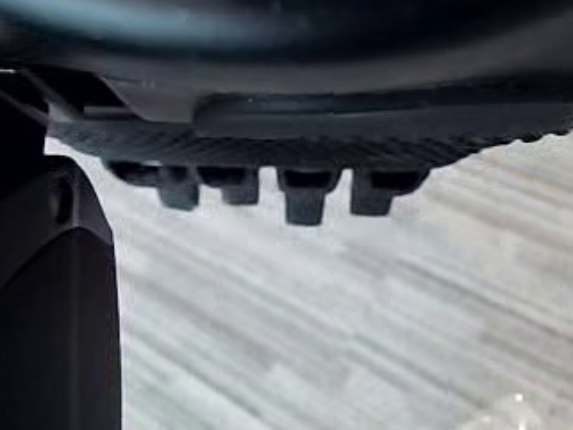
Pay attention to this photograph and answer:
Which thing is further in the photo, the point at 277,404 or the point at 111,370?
the point at 277,404

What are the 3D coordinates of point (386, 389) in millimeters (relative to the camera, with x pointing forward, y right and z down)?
(614, 110, 196)

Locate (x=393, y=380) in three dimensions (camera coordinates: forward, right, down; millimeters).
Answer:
(616, 118, 186)

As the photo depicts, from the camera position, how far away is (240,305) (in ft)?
2.204

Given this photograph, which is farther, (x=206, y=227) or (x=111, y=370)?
(x=206, y=227)

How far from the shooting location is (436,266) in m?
0.646

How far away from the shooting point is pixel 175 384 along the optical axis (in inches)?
25.70

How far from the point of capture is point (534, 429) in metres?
0.577

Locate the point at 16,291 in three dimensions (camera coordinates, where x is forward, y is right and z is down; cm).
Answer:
(6.8, -3.6, 1.0)

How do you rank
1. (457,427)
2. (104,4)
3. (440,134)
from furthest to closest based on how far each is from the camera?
(457,427) → (440,134) → (104,4)

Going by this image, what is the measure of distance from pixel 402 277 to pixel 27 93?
0.617 metres

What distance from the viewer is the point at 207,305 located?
679mm

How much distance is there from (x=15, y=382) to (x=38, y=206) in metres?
0.028

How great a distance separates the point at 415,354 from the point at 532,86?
589 millimetres

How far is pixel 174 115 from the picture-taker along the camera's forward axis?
67mm

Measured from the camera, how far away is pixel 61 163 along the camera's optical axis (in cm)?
8.3

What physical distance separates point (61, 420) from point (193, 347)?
600mm

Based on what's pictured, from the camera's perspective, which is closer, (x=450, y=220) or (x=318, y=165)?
(x=318, y=165)

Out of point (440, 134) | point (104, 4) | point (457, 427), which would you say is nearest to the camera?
point (104, 4)

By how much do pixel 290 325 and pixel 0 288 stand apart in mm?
607

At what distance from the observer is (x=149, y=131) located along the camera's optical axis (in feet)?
0.235

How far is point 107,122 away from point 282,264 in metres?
0.617

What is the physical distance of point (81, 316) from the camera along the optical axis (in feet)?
0.278
